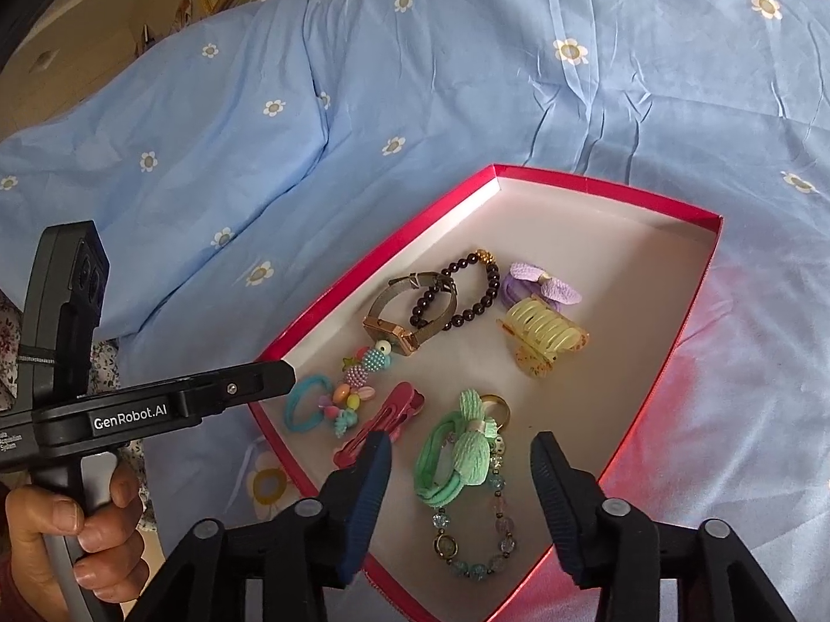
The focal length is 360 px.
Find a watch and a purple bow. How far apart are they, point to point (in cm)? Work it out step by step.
Watch: at (406, 341), depth ≈ 21.1 cm
Purple bow: at (526, 280), depth ≈ 21.9 cm
Gap in the image plane ≈ 8.2 cm
Depth gap = 21.9 − 21.1 = 0.8 cm
Distance = √(gap in the image plane² + depth gap²) = √(8.2² + 0.8²) = 8.2 cm
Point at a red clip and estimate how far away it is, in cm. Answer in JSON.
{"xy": [402, 402], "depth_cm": 18.0}
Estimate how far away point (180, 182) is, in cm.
49.0
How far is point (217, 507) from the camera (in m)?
0.20
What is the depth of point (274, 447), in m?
0.17
